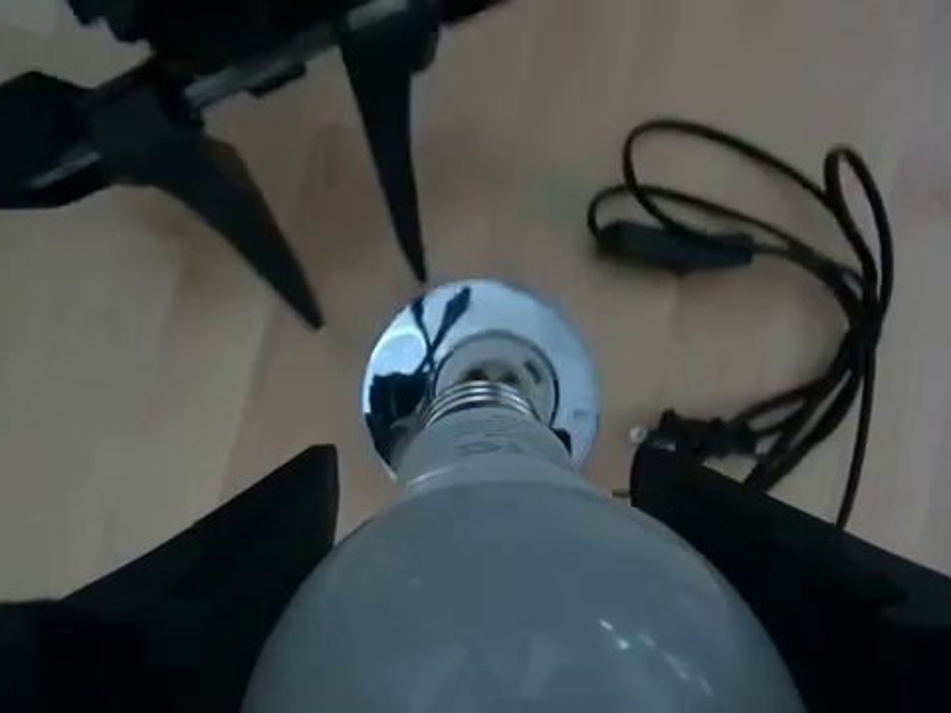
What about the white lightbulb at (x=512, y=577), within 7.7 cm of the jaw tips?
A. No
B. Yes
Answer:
B.
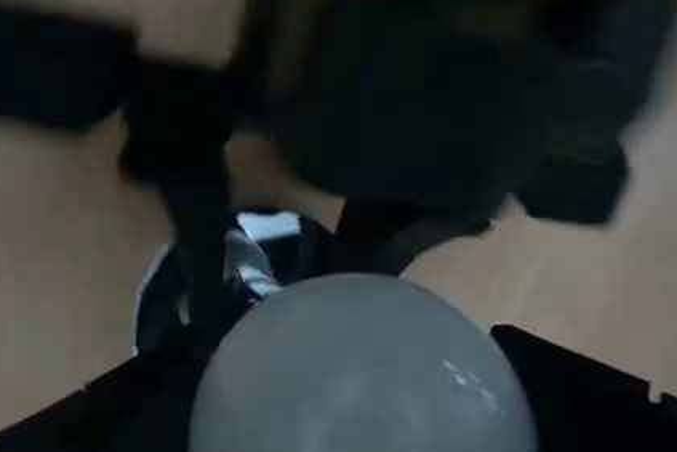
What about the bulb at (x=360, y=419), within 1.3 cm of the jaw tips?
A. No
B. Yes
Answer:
A.
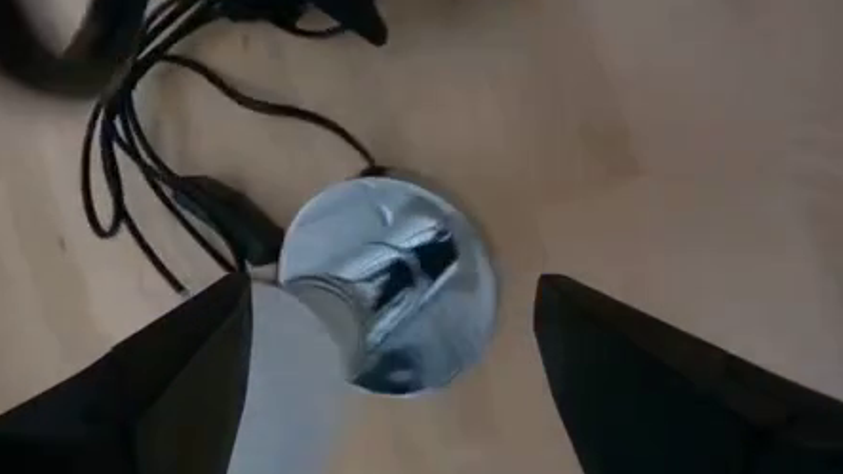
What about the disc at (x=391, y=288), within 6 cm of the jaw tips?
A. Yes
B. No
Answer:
B.
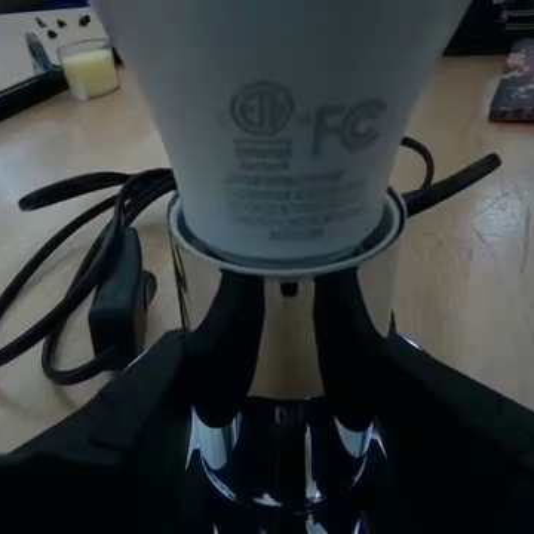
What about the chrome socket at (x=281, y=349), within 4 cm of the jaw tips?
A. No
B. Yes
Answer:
B.
